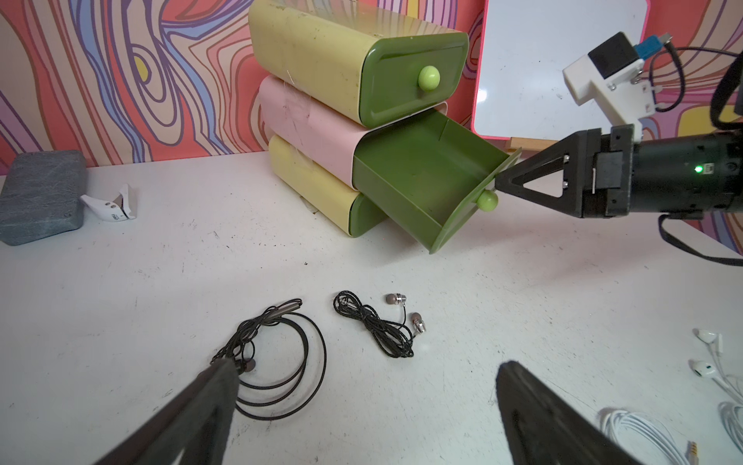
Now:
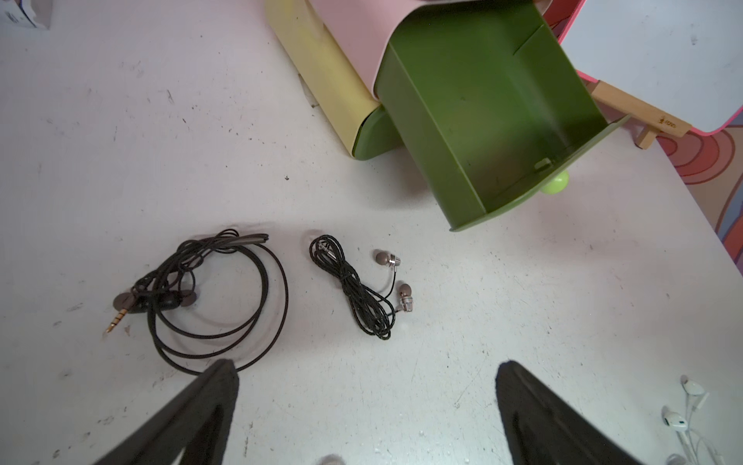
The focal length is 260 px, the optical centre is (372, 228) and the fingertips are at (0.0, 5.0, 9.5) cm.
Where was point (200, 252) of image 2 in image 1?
[254, 326]
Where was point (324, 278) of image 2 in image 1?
[349, 325]
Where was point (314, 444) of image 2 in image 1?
[373, 464]
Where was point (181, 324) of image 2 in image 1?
[248, 384]
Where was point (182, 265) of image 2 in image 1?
[243, 339]
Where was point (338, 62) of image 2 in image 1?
[326, 178]
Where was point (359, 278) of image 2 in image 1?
[377, 315]
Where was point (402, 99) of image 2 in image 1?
[372, 184]
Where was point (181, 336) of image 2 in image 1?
[249, 392]
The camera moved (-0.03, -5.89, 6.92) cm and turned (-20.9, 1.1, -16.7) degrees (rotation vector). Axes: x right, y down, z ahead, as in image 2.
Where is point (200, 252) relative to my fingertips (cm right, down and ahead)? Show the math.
In image 1: (254, 326)
Lens distortion: small, but non-square pixels can throw off triangulation
Depth: about 19.7 cm
Right of the camera = (x - centre x) * depth / focal length = (200 - 372) * 19.7 / 260 = -13.0 cm
Down from the camera = (y - centre y) * depth / focal length = (252 - 228) * 19.7 / 260 = 1.8 cm
From the fingertips = (right, down, depth) - fingertips = (-13.0, 1.8, 19.7) - (0.0, 5.0, 9.5) = (-13.0, -3.2, 10.2) cm
Would the fingertips close on that exact spot? no
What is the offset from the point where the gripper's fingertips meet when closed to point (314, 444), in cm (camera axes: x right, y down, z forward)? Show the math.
In image 1: (373, 464)
Lens distortion: small
Corrected for the turn = (373, 464) rotated by (20.9, -1.1, 16.7) degrees = (326, 323)
Parallax in y = 323 - 444 = -121 px
Pixels from centre = 323 - 228 = 95 px
Depth = (focal length * move down - pixels from centre * move ahead) / parallax = (260 * (-5.89) - 95 * 6.92) / (-121) = (-1531.4 - 657.4) / (-121) = -2188.8 / (-121) = 18.1 cm
Right of the camera: about -4.1 cm
Down from the camera: about 14.1 cm
From the fingertips = (right, down, depth) - fingertips = (-4.1, 14.1, 18.1) - (0.0, 5.0, 9.5) = (-4.1, 9.1, 8.6) cm
Would the fingertips close on that exact spot? no
